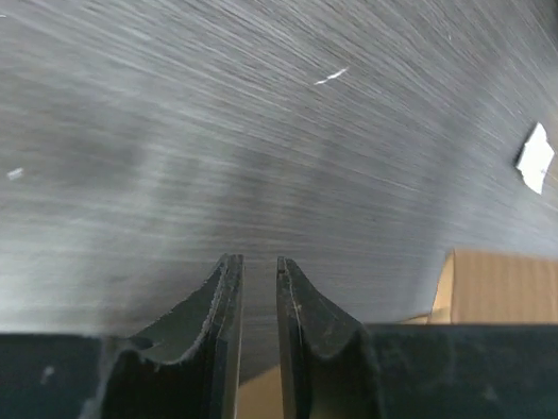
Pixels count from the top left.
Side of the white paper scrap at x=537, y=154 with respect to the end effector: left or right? From what I can see, right.
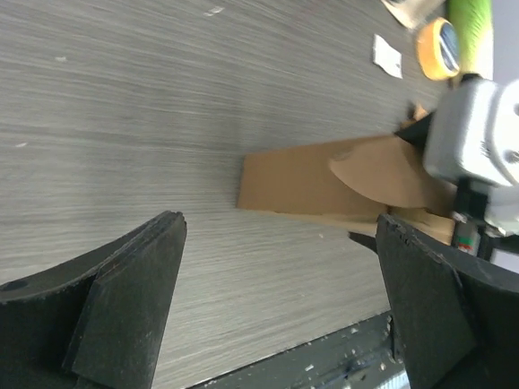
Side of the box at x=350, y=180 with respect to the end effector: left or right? From what I can see, right.
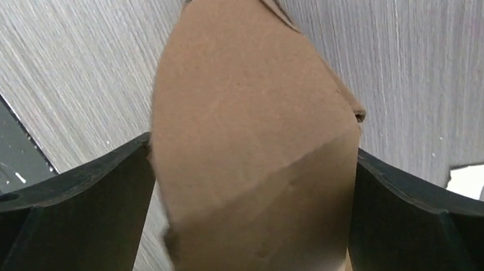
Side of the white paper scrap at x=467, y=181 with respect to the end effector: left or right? From what I can see, right.
